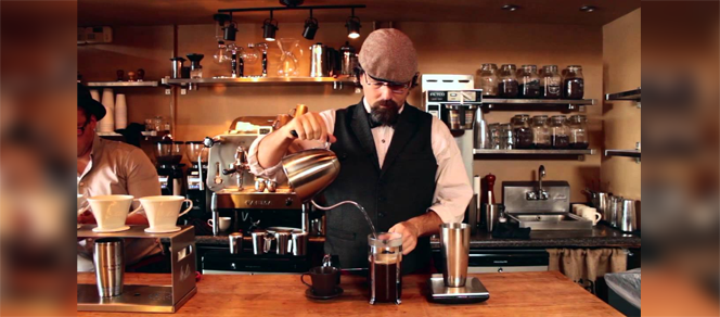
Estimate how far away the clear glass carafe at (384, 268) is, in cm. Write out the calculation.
Opposite edges: (384, 233), (386, 302)
Physical size ≈ 20.4 cm
Apparent size = √((386 - 384)² + (302 - 233)²) = 69 px
Focal length ≈ 500 px
Distance from the camera = focal length × physical size / apparent size = 500 × 20.4 / 69 = 147.8 cm
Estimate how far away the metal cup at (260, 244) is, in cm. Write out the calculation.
Opposite edges: (261, 231), (261, 254)
Physical size ≈ 14.0 cm
Apparent size = 254 - 231 = 23 px
Distance from the camera = focal length × physical size / apparent size = 500 × 14.0 / 23 = 304.3 cm
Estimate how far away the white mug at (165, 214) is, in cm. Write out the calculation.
Opposite edges: (140, 204), (192, 204)
Physical size ≈ 16.0 cm
Apparent size = 192 - 140 = 52 px
Distance from the camera = focal length × physical size / apparent size = 500 × 16.0 / 52 = 153.8 cm
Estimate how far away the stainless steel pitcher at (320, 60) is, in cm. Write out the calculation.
Opposite edges: (319, 42), (319, 77)
Physical size ≈ 26.9 cm
Apparent size = 77 - 42 = 35 px
Distance from the camera = focal length × physical size / apparent size = 500 × 26.9 / 35 = 384.3 cm
